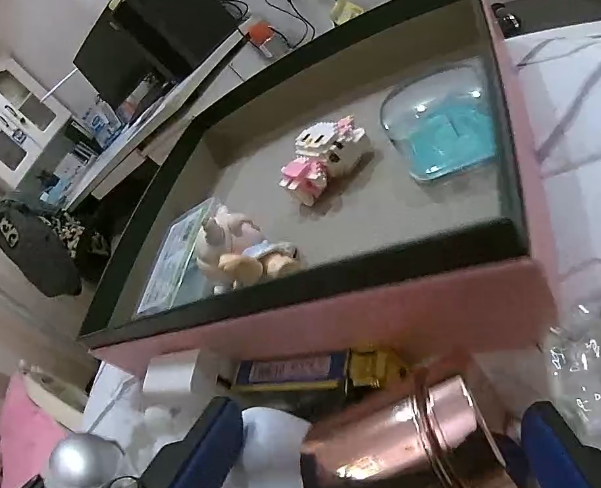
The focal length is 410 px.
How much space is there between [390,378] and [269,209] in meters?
0.166

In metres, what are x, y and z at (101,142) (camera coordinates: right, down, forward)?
(-1.201, -0.622, 2.162)

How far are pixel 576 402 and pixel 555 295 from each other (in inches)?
1.26

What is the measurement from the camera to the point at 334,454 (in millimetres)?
99

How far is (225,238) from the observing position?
0.677 ft

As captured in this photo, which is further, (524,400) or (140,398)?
(140,398)

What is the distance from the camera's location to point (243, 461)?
0.110m

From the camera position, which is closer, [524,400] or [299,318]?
[524,400]

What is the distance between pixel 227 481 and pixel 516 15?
1172mm

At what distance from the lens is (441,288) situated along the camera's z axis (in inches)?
3.94

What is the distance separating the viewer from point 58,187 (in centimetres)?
214.3

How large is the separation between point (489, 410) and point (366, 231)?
0.118 meters

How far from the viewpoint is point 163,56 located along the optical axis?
1179 millimetres

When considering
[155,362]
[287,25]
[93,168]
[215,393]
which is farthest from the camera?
[93,168]

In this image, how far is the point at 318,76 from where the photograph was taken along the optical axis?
1.007 ft

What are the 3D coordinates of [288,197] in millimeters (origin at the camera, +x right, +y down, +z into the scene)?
(-8, -30, 264)

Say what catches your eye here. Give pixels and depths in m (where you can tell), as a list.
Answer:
- rose-gold metal canister (409, 465): 0.084 m
- blue clear case (442, 124)

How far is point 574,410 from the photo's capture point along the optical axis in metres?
0.087
